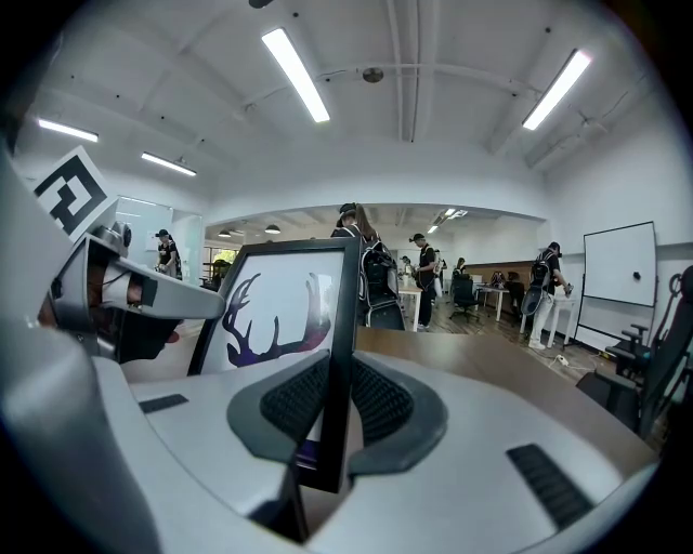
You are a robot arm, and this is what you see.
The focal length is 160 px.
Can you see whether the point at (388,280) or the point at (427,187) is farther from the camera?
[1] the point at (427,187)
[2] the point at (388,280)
[1] the point at (427,187)
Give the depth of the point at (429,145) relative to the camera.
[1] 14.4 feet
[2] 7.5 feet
[2] 7.5 feet
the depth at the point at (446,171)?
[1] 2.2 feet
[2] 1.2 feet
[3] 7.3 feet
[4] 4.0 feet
[3] 7.3 feet
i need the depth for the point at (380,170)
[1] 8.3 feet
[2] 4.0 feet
[1] 8.3 feet
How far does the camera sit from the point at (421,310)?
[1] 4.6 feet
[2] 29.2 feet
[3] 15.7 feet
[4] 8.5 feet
[4] 8.5 feet
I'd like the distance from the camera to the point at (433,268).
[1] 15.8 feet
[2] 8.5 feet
[2] 8.5 feet
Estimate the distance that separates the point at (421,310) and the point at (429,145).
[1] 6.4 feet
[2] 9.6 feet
[2] 9.6 feet
